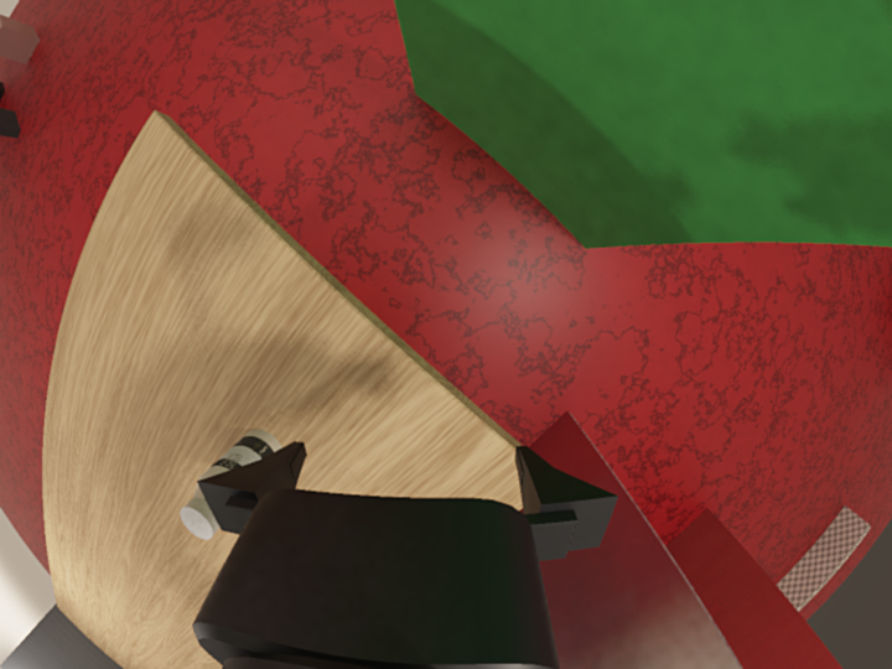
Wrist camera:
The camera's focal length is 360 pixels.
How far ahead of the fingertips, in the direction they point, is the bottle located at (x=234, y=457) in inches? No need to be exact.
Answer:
Around 3 inches.
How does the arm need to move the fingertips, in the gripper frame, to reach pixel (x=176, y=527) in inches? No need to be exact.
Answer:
14 inches to the left, 10 inches down and 4 inches forward.
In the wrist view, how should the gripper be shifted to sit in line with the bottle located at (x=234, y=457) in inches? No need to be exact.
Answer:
6 inches to the left and 3 inches down.
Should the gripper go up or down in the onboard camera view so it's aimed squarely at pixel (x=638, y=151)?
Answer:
Up.
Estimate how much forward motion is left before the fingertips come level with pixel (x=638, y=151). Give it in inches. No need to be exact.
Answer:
Around 11 inches.
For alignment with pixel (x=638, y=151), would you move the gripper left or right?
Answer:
Right.
